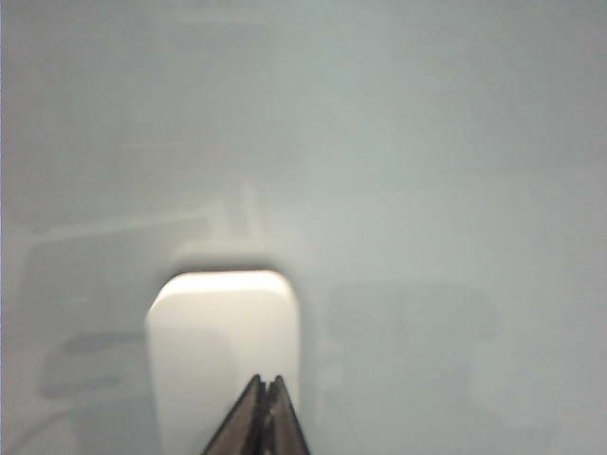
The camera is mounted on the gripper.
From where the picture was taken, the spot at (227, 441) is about 8.0 cm away.
